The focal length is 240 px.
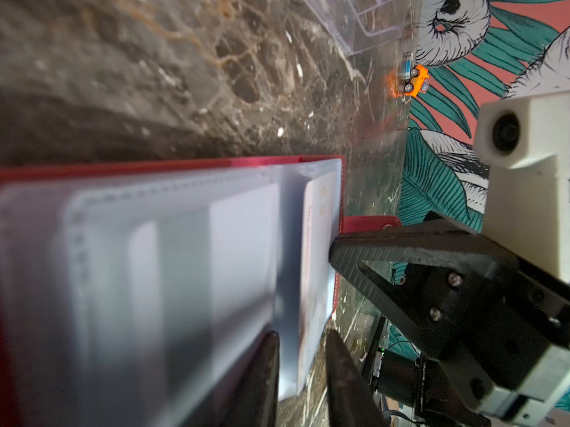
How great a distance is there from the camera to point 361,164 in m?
0.208

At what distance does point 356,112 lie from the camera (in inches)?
7.03

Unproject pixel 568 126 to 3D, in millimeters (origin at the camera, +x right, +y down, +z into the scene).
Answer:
(125, -36, 96)

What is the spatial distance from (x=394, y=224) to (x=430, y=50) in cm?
58.9

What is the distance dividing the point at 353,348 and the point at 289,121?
26.8 centimetres

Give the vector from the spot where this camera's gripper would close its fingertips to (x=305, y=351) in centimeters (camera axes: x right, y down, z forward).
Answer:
(0.3, 1.1, 1.4)

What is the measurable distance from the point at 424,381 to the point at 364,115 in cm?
37.3

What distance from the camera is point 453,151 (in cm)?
54.8

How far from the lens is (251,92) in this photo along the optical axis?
0.079 m

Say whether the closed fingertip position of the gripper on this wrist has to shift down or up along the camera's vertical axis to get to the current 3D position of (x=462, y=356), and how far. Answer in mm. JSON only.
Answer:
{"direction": "down", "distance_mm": 22}

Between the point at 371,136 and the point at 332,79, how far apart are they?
11.2 cm

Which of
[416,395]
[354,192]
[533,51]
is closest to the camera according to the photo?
[354,192]

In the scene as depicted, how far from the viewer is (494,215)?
13.8 centimetres

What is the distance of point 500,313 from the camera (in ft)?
0.373

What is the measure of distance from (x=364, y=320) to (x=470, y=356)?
0.706 feet

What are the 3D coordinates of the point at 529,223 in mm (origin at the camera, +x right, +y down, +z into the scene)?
(127, 5, 116)

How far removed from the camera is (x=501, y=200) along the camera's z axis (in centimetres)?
13.2

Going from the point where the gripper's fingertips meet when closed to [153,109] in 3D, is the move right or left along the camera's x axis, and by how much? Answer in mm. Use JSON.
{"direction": "left", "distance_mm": 35}

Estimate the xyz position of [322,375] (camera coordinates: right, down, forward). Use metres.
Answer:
(0.029, 0.116, 0.184)

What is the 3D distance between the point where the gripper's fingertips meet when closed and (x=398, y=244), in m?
0.071

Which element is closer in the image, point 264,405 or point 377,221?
point 264,405

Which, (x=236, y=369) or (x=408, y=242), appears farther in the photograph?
(x=408, y=242)

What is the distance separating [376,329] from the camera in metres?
0.428

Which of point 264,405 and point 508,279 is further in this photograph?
point 508,279

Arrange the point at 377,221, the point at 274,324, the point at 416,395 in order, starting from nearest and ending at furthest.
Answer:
the point at 274,324
the point at 377,221
the point at 416,395

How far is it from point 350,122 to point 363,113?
0.038m

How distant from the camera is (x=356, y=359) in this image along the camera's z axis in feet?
0.995
